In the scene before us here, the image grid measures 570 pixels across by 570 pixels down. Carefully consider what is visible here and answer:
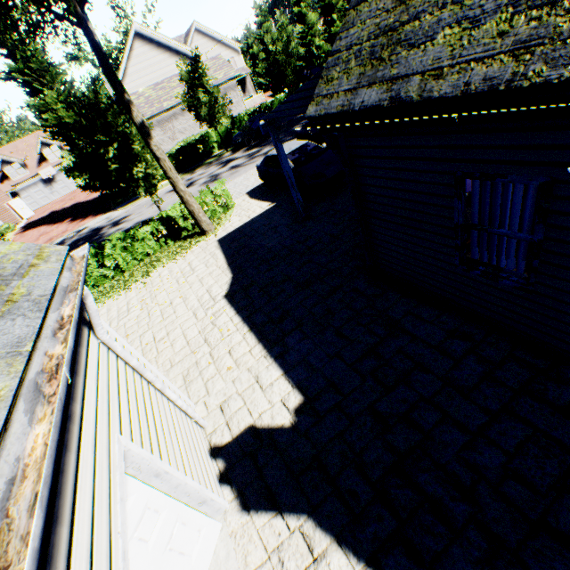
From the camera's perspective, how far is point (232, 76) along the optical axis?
29141 millimetres

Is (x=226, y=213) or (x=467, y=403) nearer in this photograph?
(x=467, y=403)

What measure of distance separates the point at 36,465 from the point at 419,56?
494cm

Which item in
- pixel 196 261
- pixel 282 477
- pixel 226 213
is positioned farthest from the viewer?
pixel 226 213

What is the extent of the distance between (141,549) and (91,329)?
2.46 meters

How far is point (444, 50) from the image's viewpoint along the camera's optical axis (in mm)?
3057

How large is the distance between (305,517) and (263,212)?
1032 cm

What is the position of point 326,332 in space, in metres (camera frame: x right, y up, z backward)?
(0.84, -0.96, -5.76)

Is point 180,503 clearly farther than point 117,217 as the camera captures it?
No

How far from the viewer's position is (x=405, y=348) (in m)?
4.86

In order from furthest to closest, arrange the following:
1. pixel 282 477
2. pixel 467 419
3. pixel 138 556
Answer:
pixel 282 477, pixel 467 419, pixel 138 556

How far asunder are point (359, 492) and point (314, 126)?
5.58 meters

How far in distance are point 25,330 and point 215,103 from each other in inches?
1029

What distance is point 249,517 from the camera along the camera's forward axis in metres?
3.83

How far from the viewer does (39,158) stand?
38.4 meters

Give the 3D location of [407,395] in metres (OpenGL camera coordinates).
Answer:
(1.83, -1.66, -4.26)

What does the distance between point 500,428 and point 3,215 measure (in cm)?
4369

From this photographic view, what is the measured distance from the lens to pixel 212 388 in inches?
226

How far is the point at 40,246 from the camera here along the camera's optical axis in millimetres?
3896

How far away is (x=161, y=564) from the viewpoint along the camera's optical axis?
2.99 metres

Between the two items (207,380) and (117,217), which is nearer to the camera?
(207,380)

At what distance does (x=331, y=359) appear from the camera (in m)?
5.23

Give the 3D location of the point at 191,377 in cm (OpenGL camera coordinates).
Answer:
(-202, -201, -620)
